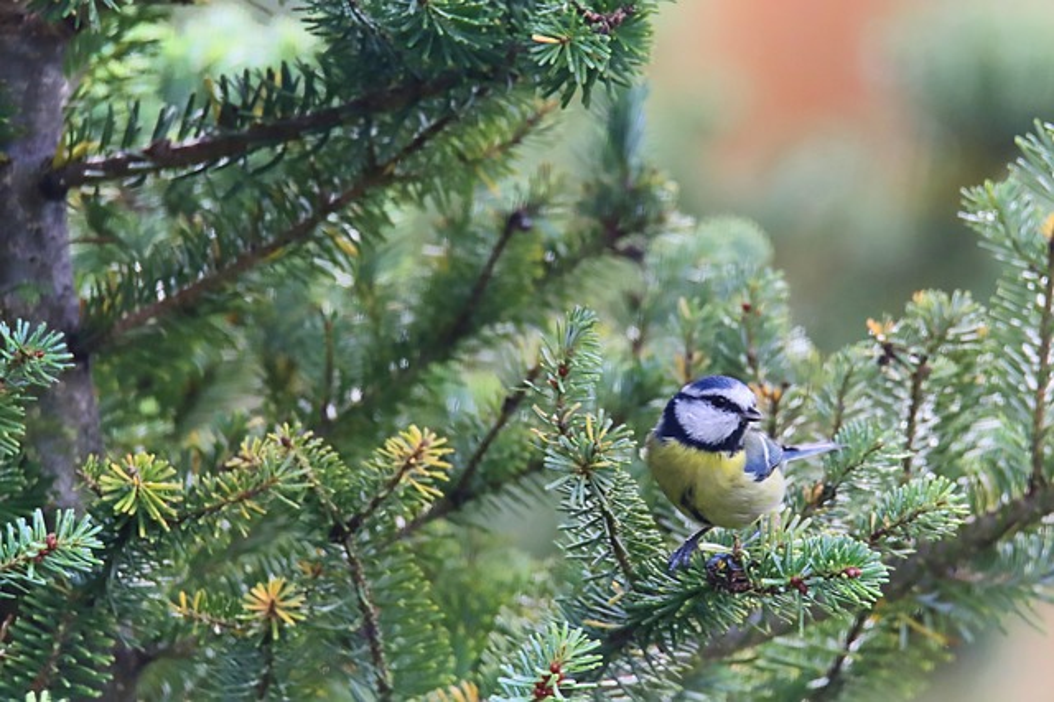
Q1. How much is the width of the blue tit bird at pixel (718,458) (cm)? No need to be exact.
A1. about 6 cm

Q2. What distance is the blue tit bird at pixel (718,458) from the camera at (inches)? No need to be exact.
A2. about 30 in

